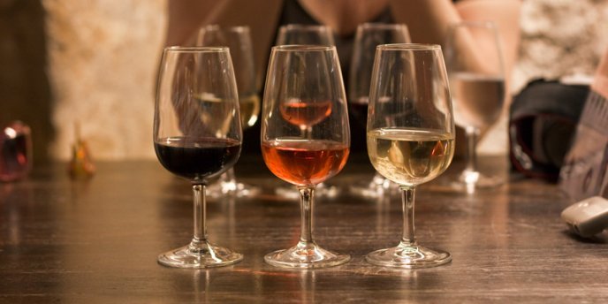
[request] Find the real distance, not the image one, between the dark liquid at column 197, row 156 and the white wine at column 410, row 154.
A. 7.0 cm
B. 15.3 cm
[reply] B
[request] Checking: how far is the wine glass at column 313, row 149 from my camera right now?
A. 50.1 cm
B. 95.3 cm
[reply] B
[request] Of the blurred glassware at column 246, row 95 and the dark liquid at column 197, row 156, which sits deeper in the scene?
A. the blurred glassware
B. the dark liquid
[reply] A
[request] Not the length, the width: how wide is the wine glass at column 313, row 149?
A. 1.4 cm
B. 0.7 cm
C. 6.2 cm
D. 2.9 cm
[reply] C
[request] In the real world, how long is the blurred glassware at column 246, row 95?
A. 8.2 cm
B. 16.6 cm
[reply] B
